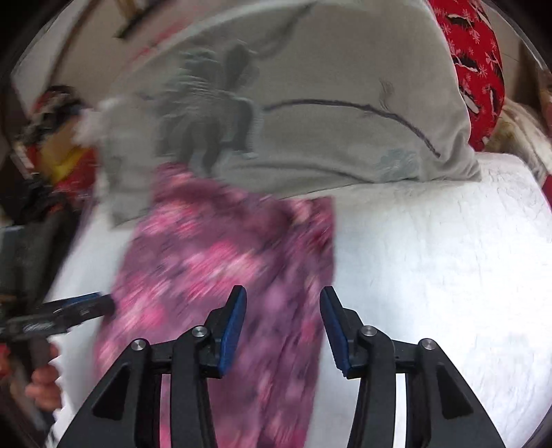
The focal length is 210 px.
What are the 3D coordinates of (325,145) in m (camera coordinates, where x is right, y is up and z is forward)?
(0.046, 0.087, 0.193)

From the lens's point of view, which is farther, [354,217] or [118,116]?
[118,116]

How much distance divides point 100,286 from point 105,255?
0.244 feet

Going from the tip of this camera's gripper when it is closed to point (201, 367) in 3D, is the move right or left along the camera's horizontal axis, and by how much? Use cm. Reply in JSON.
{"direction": "left", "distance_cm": 2.9}

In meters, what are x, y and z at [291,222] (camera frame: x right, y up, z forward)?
(0.011, 0.010, 0.199)

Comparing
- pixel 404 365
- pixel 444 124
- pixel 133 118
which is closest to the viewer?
pixel 404 365

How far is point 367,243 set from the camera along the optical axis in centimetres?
17.9

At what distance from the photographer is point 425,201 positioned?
181mm

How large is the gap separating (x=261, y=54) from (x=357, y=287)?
23.6cm

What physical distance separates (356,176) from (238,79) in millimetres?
162

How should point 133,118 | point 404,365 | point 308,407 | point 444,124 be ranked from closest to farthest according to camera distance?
1. point 404,365
2. point 308,407
3. point 444,124
4. point 133,118

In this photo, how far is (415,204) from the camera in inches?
7.23

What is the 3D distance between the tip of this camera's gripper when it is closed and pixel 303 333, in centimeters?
4.0

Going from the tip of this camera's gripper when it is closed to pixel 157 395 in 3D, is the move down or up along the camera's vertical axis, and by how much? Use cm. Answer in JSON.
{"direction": "down", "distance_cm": 2.9}

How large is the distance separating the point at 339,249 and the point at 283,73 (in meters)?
0.177

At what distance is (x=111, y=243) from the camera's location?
0.328 meters

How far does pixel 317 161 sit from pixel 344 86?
82 mm

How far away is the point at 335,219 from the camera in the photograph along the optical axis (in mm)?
205

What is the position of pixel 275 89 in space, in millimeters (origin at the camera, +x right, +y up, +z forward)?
(-3, 141, 173)

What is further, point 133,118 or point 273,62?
point 133,118

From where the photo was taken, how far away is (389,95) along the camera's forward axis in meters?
0.144

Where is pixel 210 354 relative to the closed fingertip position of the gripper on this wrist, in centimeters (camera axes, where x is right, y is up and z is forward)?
(-2.7, -1.0, -6.0)

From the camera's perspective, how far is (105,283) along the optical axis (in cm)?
26.4

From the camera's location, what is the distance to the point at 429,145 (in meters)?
0.161

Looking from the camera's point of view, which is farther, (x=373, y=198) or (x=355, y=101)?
(x=373, y=198)

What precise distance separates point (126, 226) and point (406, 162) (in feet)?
1.499

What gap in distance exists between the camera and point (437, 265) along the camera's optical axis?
0.143 metres
